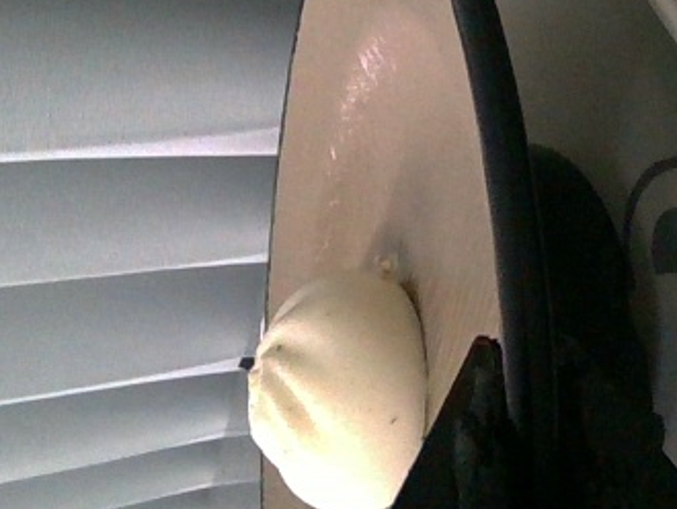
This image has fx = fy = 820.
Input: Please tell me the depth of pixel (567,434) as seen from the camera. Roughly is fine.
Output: The camera is 8 cm from pixel (567,434).
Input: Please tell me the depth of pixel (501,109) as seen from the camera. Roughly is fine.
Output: The camera is 9 cm from pixel (501,109).
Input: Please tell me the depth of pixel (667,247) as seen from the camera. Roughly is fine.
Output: The camera is 14 cm from pixel (667,247).
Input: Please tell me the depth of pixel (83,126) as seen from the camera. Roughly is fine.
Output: The camera is 38 cm from pixel (83,126).
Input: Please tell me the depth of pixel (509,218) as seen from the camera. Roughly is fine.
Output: The camera is 8 cm from pixel (509,218).
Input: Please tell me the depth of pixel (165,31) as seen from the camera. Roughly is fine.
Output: The camera is 38 cm from pixel (165,31).
